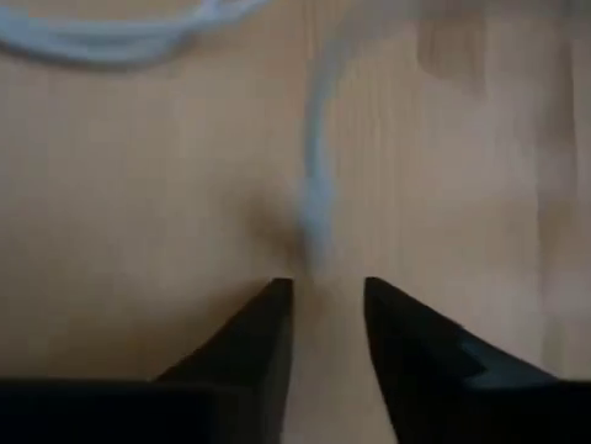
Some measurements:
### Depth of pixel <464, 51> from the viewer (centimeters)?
16.9 centimeters

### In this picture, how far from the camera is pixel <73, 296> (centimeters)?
8.2 centimeters

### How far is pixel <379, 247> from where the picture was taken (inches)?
5.2 inches

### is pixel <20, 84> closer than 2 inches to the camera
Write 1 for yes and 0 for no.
0

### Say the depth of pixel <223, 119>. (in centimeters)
10.5 centimeters

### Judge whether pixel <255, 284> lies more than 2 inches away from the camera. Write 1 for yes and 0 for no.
1

